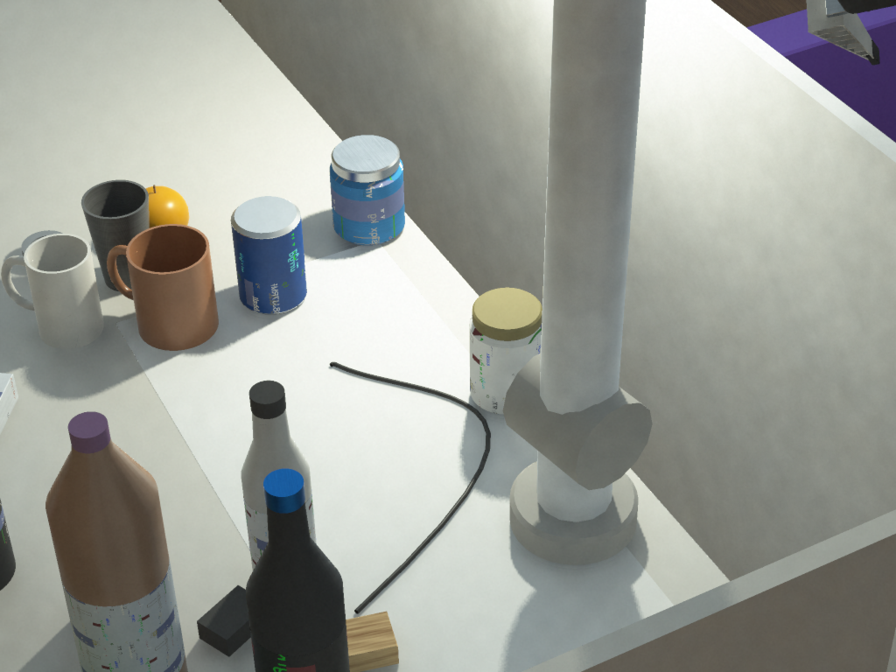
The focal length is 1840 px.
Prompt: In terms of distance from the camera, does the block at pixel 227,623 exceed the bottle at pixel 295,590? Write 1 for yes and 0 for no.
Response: 1

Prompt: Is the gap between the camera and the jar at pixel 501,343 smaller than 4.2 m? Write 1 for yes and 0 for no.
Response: 1

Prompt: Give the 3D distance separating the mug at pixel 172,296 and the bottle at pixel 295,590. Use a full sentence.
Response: The vector from the mug at pixel 172,296 to the bottle at pixel 295,590 has a length of 0.58 m.

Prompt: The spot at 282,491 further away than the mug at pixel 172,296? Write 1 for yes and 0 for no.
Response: 0

